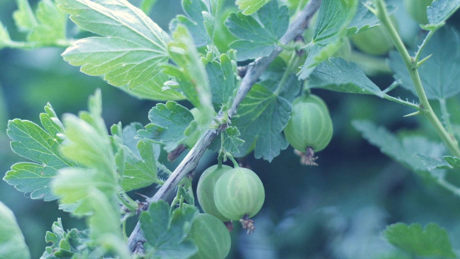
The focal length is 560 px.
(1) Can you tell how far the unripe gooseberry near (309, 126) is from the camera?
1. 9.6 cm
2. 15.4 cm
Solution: 2
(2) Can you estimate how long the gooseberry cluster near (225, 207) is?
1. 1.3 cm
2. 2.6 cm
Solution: 2
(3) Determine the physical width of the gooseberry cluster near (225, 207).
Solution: 1.6 cm
